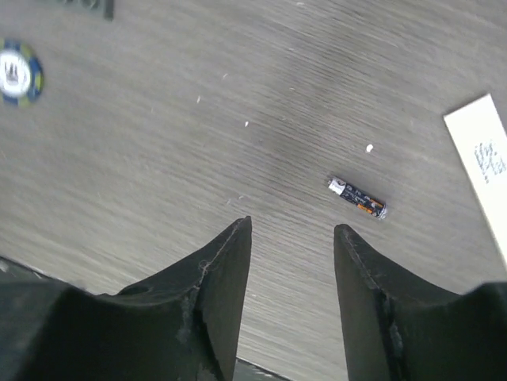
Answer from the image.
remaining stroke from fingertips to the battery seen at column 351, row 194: 2.4 inches
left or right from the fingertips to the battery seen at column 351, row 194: right
